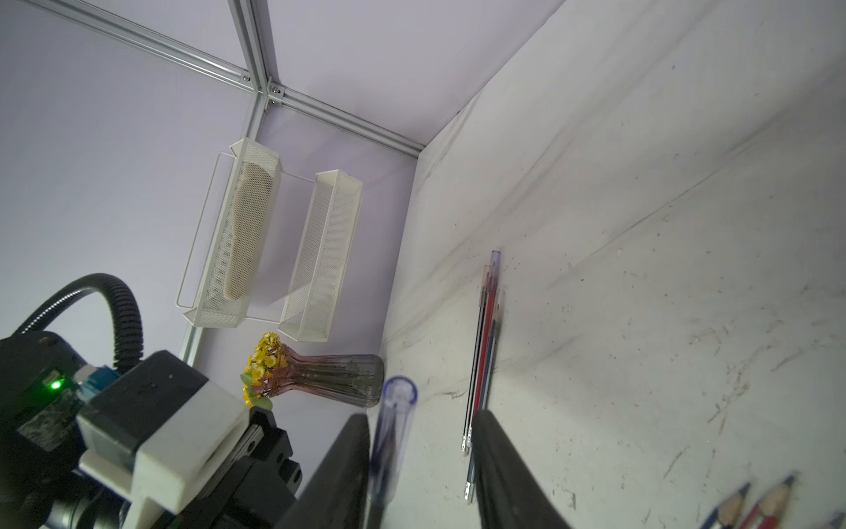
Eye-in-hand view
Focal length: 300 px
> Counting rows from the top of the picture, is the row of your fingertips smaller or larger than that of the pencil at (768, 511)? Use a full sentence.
The row number is smaller for the fingertips.
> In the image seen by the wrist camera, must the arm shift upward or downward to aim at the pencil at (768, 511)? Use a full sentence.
For pointing at the pencil at (768, 511), the required shift in the wrist image is down.
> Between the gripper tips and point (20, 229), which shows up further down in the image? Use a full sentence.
In the image, the gripper tips appear further down.
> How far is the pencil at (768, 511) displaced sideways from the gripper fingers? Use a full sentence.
The lateral offset of the pencil at (768, 511) from the gripper fingertips is 14.4 centimeters right.
